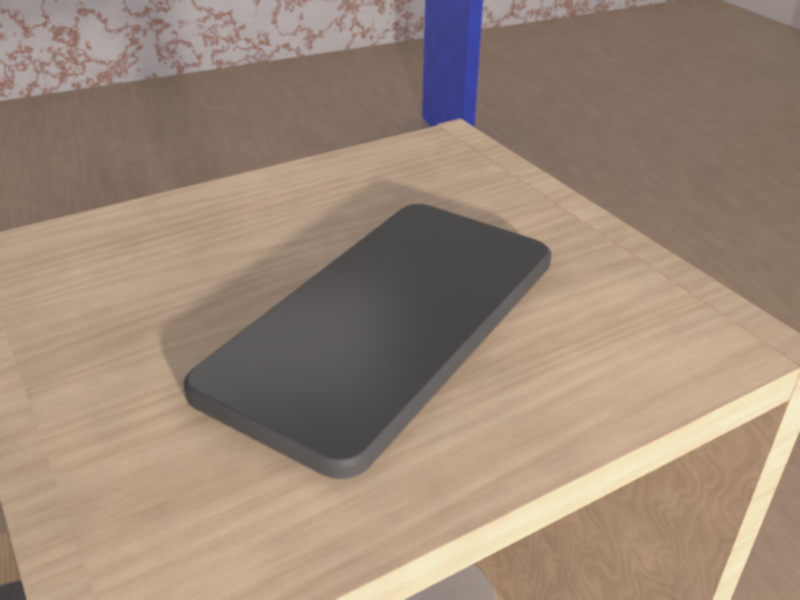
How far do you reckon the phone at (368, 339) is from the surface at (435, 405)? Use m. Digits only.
0.03
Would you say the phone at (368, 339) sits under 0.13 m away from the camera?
no
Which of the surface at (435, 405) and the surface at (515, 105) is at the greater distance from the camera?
surface at (515, 105)
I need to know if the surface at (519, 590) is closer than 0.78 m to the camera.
yes
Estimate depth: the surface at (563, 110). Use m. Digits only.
2.99
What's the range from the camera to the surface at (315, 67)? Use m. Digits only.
3.32
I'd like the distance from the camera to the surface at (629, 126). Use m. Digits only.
2.89
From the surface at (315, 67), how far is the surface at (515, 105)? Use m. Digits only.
0.84
